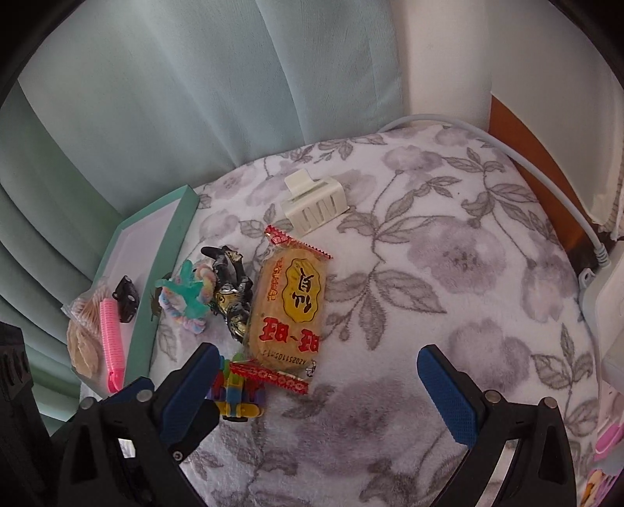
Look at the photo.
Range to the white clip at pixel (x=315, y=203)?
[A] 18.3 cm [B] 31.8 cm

A

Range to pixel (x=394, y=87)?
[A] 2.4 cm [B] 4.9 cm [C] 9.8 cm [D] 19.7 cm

D

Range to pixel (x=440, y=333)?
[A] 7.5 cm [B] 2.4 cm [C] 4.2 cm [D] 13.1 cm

D

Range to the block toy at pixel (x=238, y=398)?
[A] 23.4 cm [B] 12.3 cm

B

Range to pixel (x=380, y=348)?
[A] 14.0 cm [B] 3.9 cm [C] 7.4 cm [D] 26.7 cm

A

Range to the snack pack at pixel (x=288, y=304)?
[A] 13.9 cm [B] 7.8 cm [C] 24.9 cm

A

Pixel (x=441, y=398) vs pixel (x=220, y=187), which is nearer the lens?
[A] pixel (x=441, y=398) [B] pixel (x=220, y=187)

A

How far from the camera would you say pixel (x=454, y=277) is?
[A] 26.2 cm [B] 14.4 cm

B

